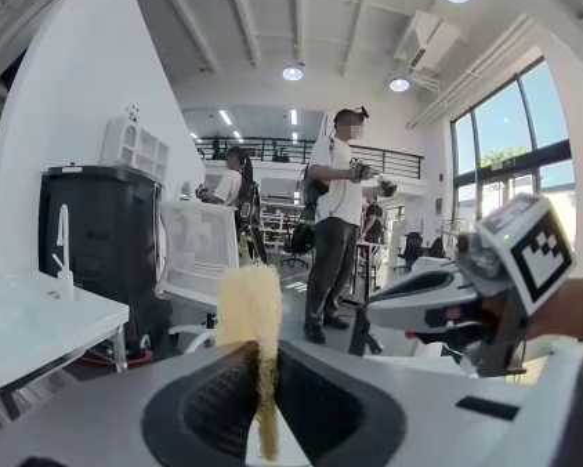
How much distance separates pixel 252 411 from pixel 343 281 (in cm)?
171.6

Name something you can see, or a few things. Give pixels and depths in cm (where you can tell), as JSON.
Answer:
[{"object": "sponge", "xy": [253, 330]}, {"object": "person", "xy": [337, 218], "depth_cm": 148.8}]

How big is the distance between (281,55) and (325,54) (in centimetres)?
132.8

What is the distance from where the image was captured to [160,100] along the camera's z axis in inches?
101.38

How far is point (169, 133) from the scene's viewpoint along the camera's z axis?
2966mm

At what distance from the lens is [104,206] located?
745 millimetres

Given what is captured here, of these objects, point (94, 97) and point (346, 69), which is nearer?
point (94, 97)

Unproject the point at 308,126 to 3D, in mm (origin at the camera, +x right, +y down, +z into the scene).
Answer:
(609, -3398, 6182)

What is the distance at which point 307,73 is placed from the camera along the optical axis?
5.436 metres

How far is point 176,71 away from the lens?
5.151 m

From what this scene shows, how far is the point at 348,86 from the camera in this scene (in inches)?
219.14

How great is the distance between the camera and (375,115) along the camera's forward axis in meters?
5.781

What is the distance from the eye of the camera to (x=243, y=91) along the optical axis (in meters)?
5.527

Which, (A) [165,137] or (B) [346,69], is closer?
(A) [165,137]

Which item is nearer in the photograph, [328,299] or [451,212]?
[328,299]

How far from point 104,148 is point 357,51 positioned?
638.3 cm

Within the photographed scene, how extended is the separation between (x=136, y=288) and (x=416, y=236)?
6065 mm

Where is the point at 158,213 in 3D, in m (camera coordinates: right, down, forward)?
(-0.815, -0.126, 1.108)
